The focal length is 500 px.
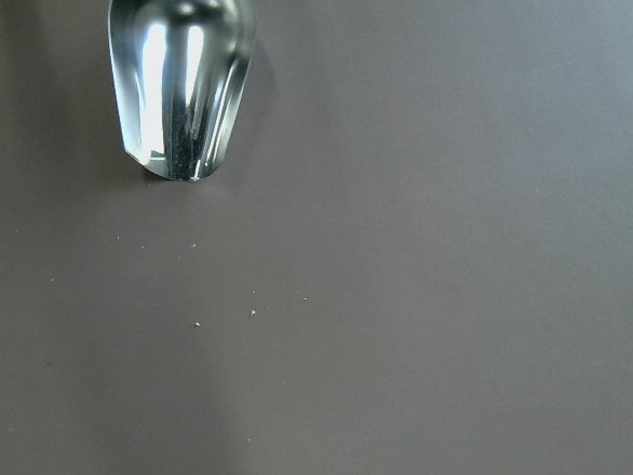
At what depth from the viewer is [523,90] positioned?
36.9 cm

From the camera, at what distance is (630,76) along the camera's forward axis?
0.372 m

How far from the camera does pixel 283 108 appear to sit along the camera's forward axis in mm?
364

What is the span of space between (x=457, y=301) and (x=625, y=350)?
125 millimetres

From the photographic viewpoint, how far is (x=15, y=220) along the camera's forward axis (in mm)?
353

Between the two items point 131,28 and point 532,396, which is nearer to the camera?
point 131,28

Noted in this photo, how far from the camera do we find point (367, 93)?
0.366 meters

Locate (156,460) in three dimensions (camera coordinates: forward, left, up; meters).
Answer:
(0.343, 0.111, -0.155)

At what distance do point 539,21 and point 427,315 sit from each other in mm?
234

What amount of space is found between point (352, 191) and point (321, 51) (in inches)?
4.19

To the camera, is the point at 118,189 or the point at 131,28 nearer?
the point at 131,28

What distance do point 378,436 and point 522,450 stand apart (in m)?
0.101

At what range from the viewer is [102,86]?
0.362 metres

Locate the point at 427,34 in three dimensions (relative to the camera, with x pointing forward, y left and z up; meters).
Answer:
(0.371, -0.082, 0.150)

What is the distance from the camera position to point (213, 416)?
0.346m

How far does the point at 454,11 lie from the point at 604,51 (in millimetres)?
115

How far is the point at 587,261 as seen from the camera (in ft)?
1.182

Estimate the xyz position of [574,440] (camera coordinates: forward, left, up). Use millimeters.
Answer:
(350, -181, -143)

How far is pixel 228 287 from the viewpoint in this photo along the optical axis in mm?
353

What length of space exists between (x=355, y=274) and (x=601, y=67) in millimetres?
238
